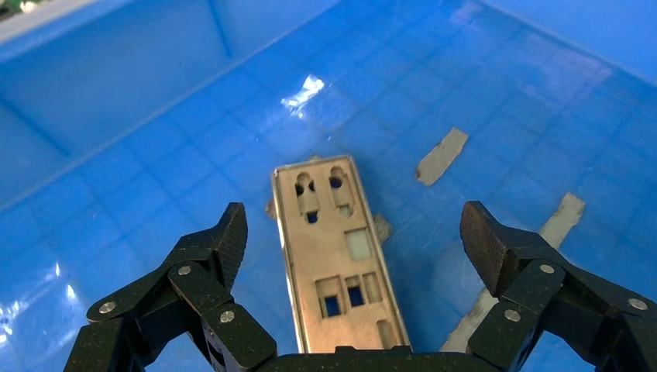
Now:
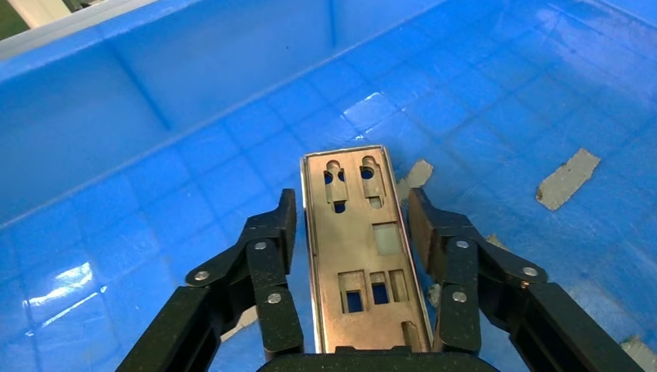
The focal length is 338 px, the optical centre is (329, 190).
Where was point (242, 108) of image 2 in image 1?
[143, 125]
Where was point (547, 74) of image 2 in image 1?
[425, 65]
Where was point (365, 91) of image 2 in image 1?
[263, 96]
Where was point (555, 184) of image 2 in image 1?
[431, 162]
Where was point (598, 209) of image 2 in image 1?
[467, 180]
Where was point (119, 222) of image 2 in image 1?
[22, 253]
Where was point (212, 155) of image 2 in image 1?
[116, 175]
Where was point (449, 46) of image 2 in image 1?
[339, 46]
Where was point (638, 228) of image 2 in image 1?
[497, 191]
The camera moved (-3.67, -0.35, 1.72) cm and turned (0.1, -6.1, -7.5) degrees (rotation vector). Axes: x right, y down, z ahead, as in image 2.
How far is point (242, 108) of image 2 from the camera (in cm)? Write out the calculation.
Same point in image 1: (143, 125)
Lens distortion: small
Corrected for the turn = (143, 125) rotated by (-0.1, 6.1, 7.5) degrees = (197, 108)
Shift in x = 197 - 242 = -45 px
Pixels from centre = 197 - 329 = -132 px
Depth = (focal length * move right - pixels from centre * move ahead) / shift = (338 * (-3.67) - (-132) * 1.72) / (-45) = (-1240.46 - (-227.04)) / (-45) = -1013.42 / (-45) = 22.5 cm
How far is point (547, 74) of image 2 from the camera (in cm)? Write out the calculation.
Same point in image 1: (425, 65)
Lens distortion: small
Corrected for the turn = (425, 65) rotated by (-0.1, 6.1, 7.5) degrees = (481, 77)
Shift in x = 481 - 547 = -66 px
Pixels from centre = 481 - 329 = 152 px
Depth = (focal length * move right - pixels from centre * move ahead) / shift = (338 * (-3.67) - 152 * 1.72) / (-66) = (-1240.46 - 261.44) / (-66) = -1501.9 / (-66) = 22.8 cm
